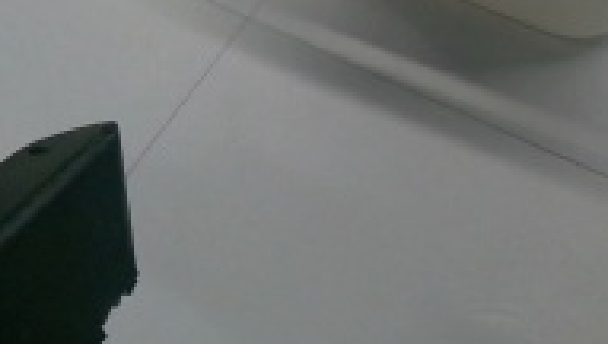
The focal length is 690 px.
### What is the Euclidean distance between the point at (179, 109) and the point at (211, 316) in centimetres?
approximately 5.8 centimetres

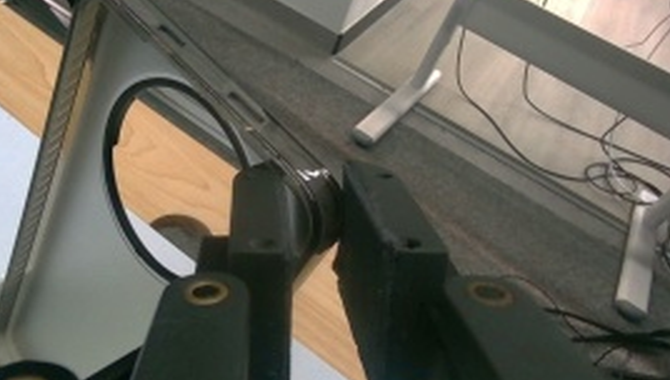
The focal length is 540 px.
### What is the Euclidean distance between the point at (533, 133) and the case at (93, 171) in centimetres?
approximately 177.6 centimetres

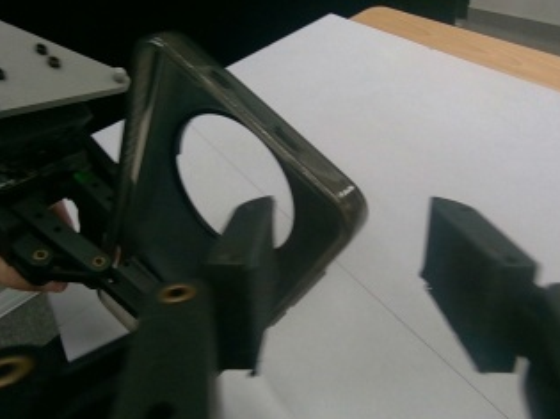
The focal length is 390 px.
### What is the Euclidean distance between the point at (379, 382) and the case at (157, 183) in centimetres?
approximately 18.1 centimetres

